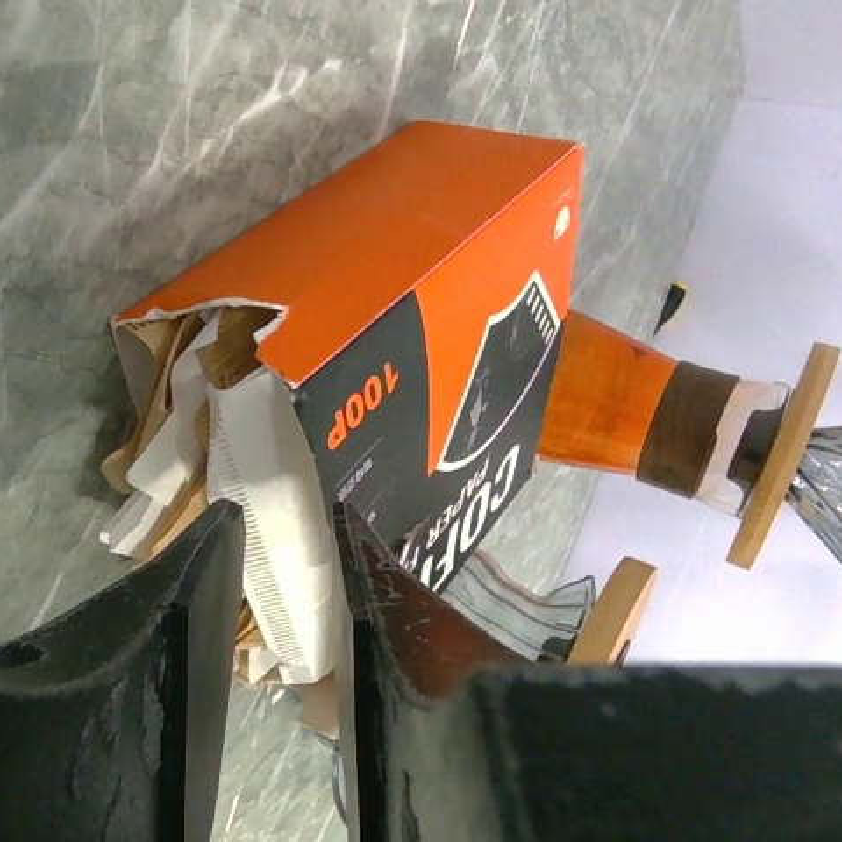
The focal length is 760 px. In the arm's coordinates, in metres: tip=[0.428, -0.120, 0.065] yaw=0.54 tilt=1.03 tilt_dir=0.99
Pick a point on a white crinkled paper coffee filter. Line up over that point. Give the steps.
White crinkled paper coffee filter: at (271, 446)
Going straight down, the gripper lands at: (261, 504)
Error right in the picture: about 0.003 m
Error up in the picture: about 0.012 m
Picture right, in the arm's axes = (cos(yaw), sin(yaw)) = (cos(0.54), sin(0.54)) = (0.858, 0.514)
Picture up, in the arm's axes = (-sin(yaw), cos(yaw)) = (-0.514, 0.858)
Move = error right * picture right + error up * picture up = 0.003 * (0.858, 0.514) + 0.012 * (-0.514, 0.858) = (-0.004, 0.012) m
Goal = tip + move = (0.428, -0.120) + (-0.004, 0.012) = (0.424, -0.108) m
Distance to move = sqrt((-0.004)^2 + 0.012^2) = 0.013 m
Already lined up (within 0.02 m)? 0.013 < 0.02, so yes
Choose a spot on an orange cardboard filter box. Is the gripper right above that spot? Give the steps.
Orange cardboard filter box: at (435, 264)
Going straight down, the gripper lands at: (261, 504)
Error right in the picture: about 0.051 m
Error up in the picture: about 0.038 m
Picture right, in the arm's axes = (cos(yaw), sin(yaw)) = (cos(0.54), sin(0.54)) = (0.858, 0.514)
Picture up, in the arm's axes = (-sin(yaw), cos(yaw)) = (-0.514, 0.858)
Move = error right * picture right + error up * picture up = 0.051 * (0.858, 0.514) + 0.038 * (-0.514, 0.858) = (0.024, 0.059) m
Goal = tip + move = (0.428, -0.120) + (0.024, 0.059) = (0.452, -0.061) m
Distance to move = sqrt(0.024^2 + 0.059^2) = 0.064 m
Lined up (within 0.02 m)? 0.064 >= 0.02, so no
